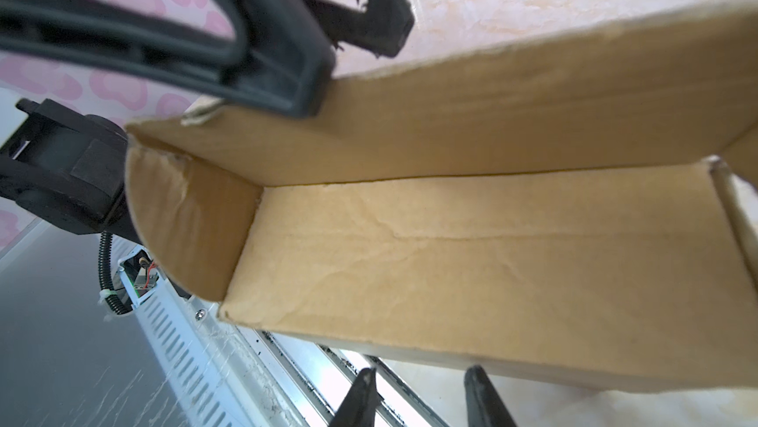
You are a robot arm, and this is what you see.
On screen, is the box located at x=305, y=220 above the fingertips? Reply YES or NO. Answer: YES
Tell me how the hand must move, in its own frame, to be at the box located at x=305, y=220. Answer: 4.2 cm left / 3.8 cm up / 3.3 cm forward
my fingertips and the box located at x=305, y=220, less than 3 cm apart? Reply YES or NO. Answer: NO
